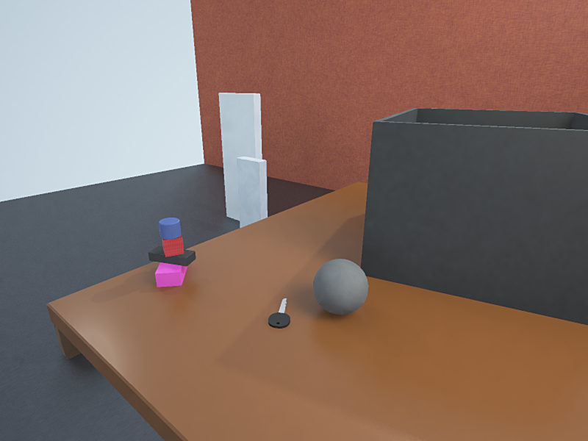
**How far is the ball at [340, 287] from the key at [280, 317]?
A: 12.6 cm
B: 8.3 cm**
B

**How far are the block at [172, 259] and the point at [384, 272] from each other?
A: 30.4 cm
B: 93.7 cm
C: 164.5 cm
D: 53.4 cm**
A

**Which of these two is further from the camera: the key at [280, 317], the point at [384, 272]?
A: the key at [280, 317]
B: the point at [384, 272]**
B

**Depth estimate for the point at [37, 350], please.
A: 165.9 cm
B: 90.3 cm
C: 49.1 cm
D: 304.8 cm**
A

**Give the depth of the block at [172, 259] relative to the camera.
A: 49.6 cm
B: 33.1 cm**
A

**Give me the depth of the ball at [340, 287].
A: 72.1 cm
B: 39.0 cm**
B

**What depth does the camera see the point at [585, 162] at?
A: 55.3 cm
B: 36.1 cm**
B

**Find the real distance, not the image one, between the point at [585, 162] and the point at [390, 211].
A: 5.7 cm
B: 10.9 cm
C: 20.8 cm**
C

